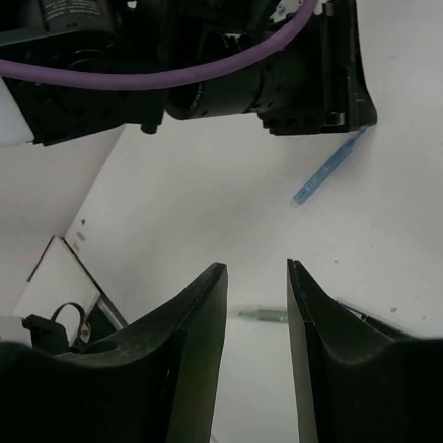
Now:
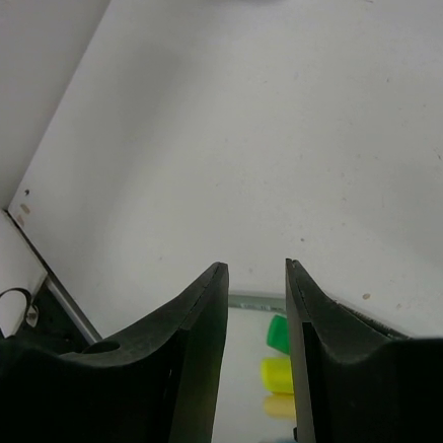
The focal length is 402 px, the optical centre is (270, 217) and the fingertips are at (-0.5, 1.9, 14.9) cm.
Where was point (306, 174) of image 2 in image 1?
[339, 204]
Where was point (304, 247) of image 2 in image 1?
[337, 268]
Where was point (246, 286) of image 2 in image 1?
[284, 302]
